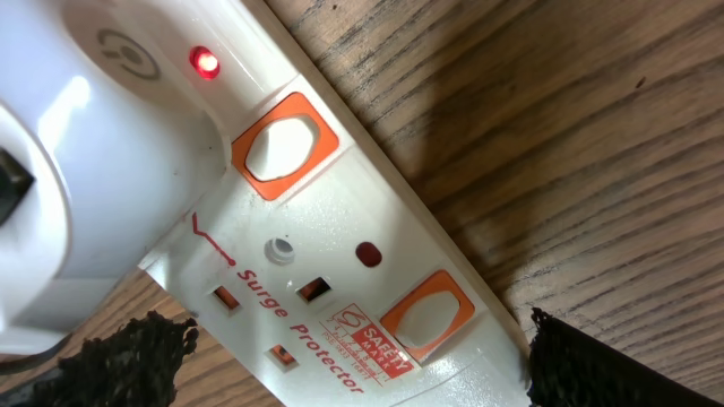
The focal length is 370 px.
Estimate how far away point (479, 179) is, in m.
0.101
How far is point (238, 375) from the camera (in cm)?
14.1
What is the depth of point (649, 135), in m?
0.091
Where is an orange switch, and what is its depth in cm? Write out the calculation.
Pixel: (436, 309)
Edges: (399, 341), (460, 288)
Apparent size = √((460 − 399)² + (341 − 288)²) = 81 px
True size ≈ 2.0 cm
Depth = focal length × true size / apparent size = 370 × 2.0 / 81 = 9.1 cm
